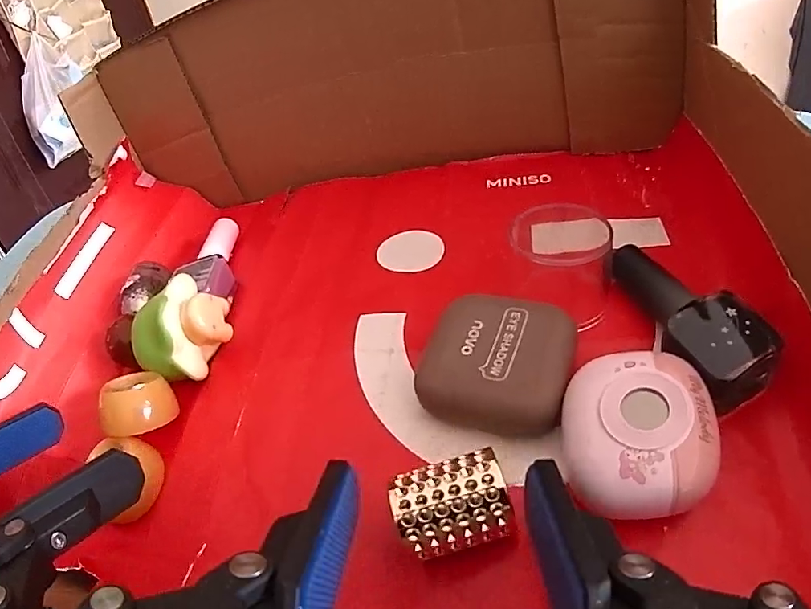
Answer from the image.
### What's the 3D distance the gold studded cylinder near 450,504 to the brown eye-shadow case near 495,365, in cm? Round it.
5 centimeters.

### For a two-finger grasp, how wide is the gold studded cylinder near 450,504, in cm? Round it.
3 centimeters.

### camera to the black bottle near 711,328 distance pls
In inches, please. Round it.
6 inches.

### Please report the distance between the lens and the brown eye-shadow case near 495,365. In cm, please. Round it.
15 centimeters.

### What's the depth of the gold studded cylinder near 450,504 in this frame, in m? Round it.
0.11 meters.

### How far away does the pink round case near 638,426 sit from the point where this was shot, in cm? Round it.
12 centimeters.

